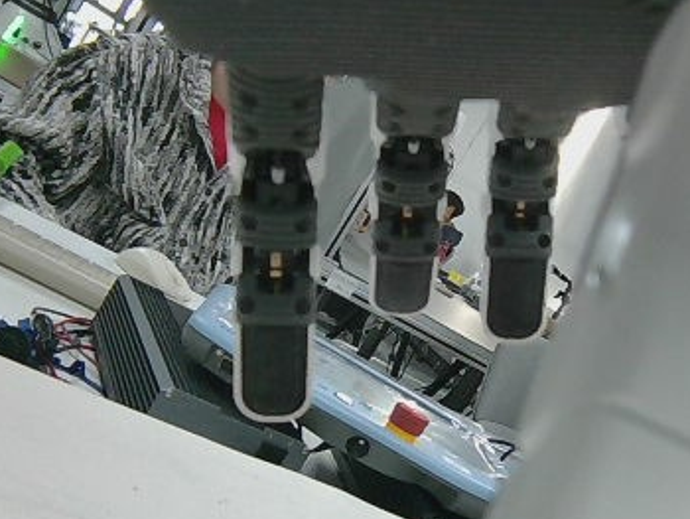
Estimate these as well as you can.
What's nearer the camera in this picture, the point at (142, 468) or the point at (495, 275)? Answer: The point at (495, 275)
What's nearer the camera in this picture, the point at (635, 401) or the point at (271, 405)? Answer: The point at (635, 401)
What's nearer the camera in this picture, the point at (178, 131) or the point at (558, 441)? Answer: The point at (558, 441)
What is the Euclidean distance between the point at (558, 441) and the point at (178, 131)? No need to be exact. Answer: 153 cm
